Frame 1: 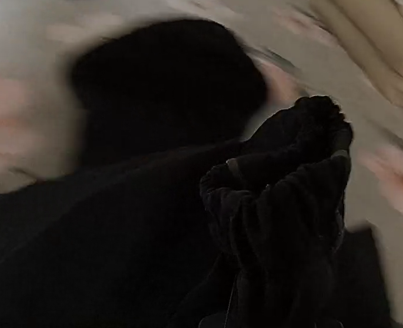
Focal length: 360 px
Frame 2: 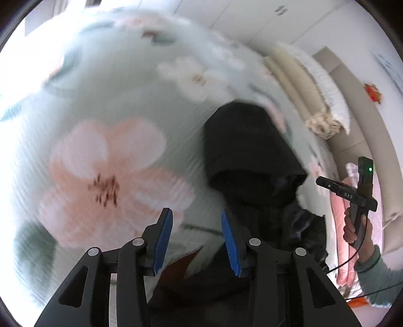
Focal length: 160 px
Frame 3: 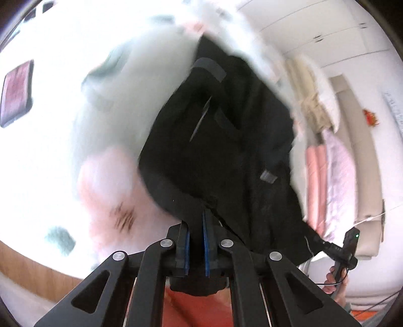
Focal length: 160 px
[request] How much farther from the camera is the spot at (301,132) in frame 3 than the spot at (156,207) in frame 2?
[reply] 61.1 centimetres
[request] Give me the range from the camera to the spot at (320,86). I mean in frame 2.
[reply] ~55.8 centimetres
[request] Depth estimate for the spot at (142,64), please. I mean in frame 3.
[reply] ~25.6 centimetres
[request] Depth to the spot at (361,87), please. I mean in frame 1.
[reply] ~84.5 centimetres
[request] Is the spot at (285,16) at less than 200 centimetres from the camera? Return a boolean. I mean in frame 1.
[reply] True
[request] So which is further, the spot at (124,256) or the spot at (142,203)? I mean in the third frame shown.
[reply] The spot at (142,203)
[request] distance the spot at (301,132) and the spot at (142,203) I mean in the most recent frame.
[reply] ~96.8 centimetres
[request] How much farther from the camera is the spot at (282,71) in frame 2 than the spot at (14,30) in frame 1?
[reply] 16.7 centimetres
